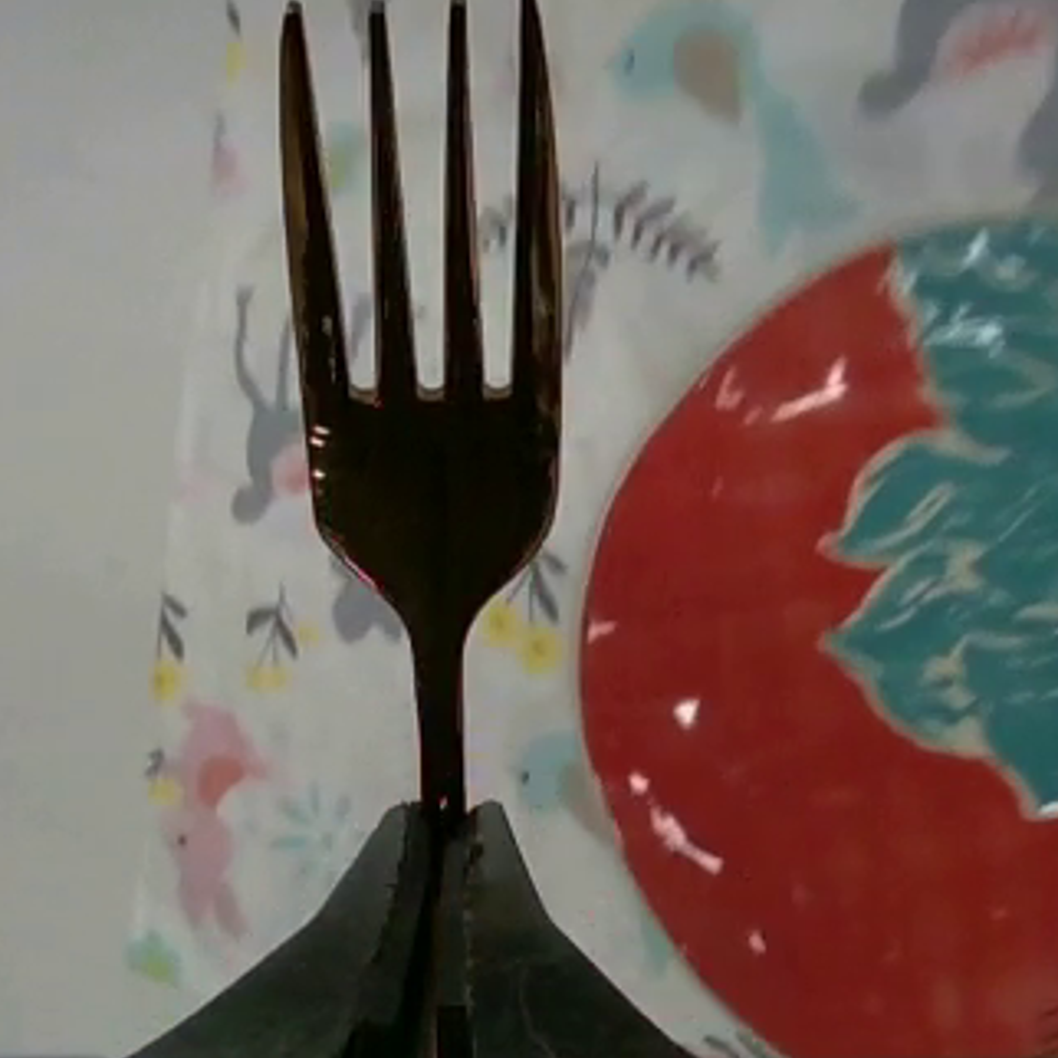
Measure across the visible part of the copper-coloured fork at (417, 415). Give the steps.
Actual size ≈ 2.5 cm
Opposite edges: (308, 425), (557, 404)
Apparent size = √((557 - 308)² + (425 - 404)²) = 250 px
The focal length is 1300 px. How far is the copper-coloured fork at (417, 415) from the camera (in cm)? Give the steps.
Depth = focal length × actual size / apparent size = 1300 × 2.5 / 250 = 13.0 cm
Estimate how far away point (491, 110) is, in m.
0.36
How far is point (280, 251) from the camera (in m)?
0.40
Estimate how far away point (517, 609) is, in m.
0.37
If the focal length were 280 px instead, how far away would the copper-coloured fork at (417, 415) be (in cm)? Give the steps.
Depth = focal length × actual size / apparent size = 280 × 2.5 / 250 = 2.8 cm
